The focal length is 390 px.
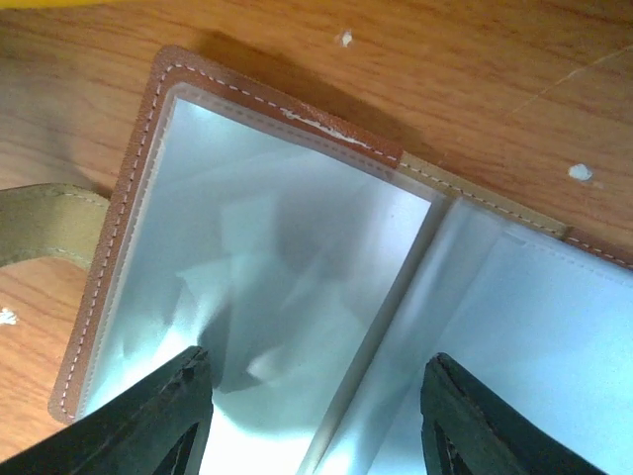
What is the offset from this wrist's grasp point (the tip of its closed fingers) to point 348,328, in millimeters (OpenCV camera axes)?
(7, -10, 0)

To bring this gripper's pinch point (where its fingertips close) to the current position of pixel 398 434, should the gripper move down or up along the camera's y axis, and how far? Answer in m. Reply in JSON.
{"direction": "down", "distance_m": 0.018}

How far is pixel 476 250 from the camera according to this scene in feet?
0.29

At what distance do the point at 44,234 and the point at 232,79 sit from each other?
63mm

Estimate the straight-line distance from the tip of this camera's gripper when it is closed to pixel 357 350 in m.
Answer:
0.01

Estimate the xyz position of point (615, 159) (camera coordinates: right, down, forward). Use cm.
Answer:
(6.9, -1.7, 8.8)

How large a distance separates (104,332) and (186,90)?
65 mm

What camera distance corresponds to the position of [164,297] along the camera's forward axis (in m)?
0.10

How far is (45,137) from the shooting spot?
104 mm

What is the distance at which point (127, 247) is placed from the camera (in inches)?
3.83

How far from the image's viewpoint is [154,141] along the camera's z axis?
0.09 meters

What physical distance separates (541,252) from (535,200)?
13 mm

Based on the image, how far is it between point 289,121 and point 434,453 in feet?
0.27

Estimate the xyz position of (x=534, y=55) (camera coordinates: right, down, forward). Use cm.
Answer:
(5.0, -4.1, 8.7)

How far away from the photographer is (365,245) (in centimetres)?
9.2

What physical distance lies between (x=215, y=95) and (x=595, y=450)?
0.13m

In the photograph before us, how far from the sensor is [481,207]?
90 millimetres

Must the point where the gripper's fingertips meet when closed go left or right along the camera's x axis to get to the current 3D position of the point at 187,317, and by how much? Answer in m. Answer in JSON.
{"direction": "left", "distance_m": 0.034}

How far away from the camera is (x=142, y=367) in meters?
0.10

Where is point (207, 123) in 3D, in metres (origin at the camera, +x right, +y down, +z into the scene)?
(-0.026, -0.027, 0.094)

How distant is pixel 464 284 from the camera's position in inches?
3.59

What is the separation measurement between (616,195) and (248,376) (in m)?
0.10
